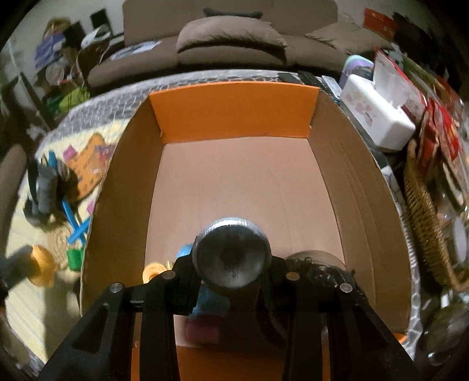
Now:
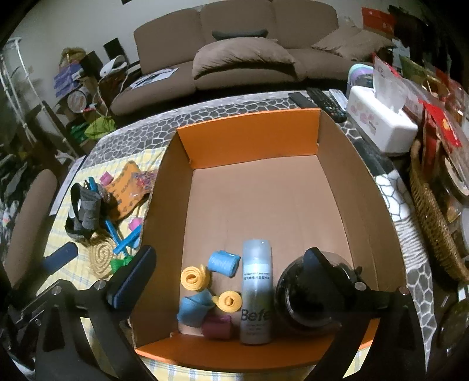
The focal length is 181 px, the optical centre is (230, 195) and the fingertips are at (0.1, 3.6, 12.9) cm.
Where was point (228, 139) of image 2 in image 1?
[207, 109]
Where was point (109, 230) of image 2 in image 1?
[66, 213]
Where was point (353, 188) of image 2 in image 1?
[352, 179]
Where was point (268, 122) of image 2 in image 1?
[255, 95]
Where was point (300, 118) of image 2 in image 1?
[294, 95]
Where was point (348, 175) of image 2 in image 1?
[347, 165]
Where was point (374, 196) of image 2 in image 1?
[378, 190]
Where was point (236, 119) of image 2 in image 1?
[218, 87]
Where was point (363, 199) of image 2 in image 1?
[365, 193]
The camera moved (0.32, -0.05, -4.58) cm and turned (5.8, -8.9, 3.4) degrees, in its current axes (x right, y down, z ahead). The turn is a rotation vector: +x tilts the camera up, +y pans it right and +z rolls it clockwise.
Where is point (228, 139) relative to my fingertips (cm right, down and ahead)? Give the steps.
In image 1: (207, 109)
Lens distortion: small
Without the rotation = (207, 109) rotated by (-5.8, 8.9, -3.4) degrees = (231, 132)
Shift in y = 132 − 139 = -7 px, too small to triangulate
Estimated depth ≈ 28.1 cm
Right of the camera ≈ -0.3 cm
Down from the camera ≈ -9.0 cm
Offset = (right, down, depth) − fingertips = (-0.3, -9.0, 28.1) − (0.1, 3.6, 12.9) = (-0.4, -12.6, 15.2) cm
Between the fingers? no
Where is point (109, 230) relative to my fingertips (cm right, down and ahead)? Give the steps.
In image 1: (66, 213)
Lens distortion: too large to triangulate
Estimated depth ≈ 26.6 cm
Right of the camera ≈ -21.5 cm
Down from the camera ≈ 6.4 cm
Offset = (right, down, depth) − fingertips = (-21.5, 6.4, 26.6) − (0.1, 3.6, 12.9) = (-21.6, 2.8, 13.7) cm
Between the fingers? no
